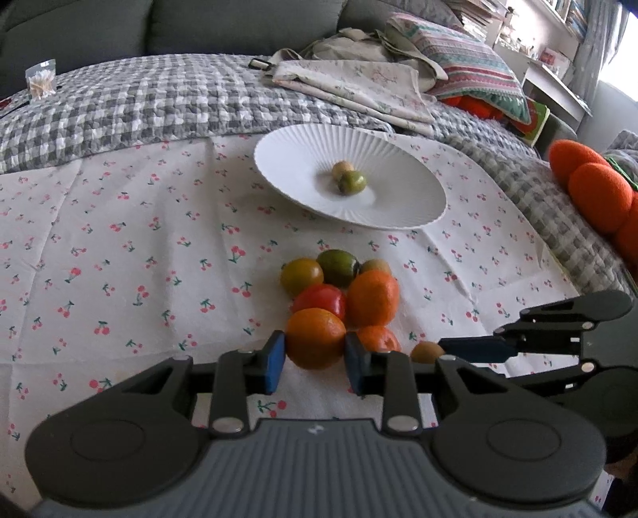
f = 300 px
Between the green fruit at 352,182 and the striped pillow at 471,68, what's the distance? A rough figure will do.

22 inches

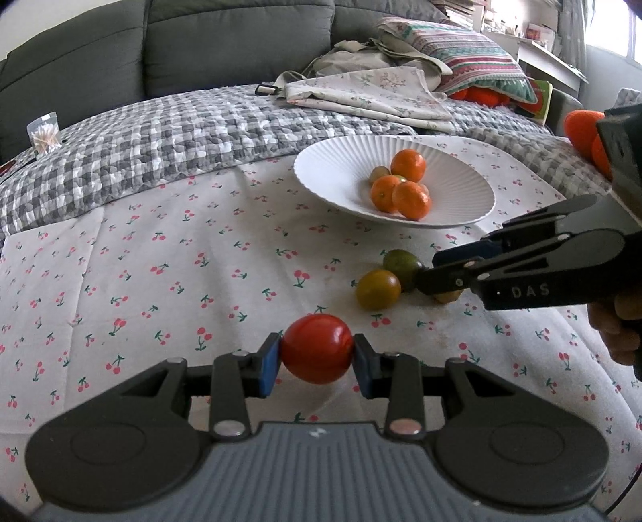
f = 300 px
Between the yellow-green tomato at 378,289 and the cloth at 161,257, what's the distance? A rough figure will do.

8 inches

